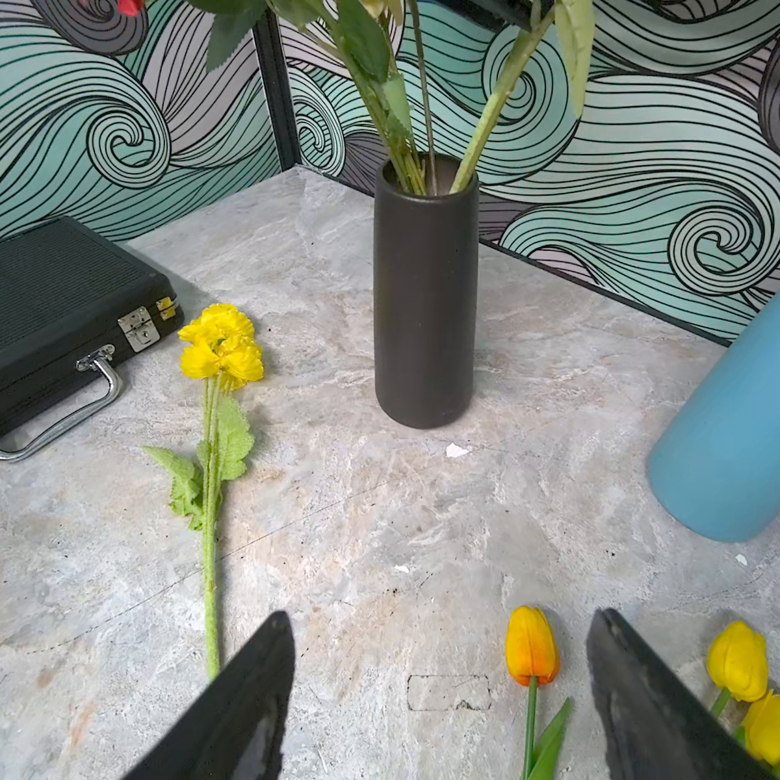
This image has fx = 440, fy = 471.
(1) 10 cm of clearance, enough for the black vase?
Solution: yes
